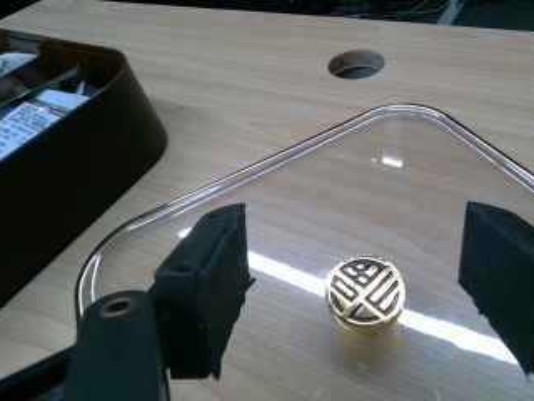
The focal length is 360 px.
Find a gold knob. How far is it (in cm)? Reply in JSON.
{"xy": [366, 293], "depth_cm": 14.9}
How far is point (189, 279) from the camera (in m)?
0.066
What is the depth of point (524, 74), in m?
0.280
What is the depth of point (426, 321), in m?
0.167
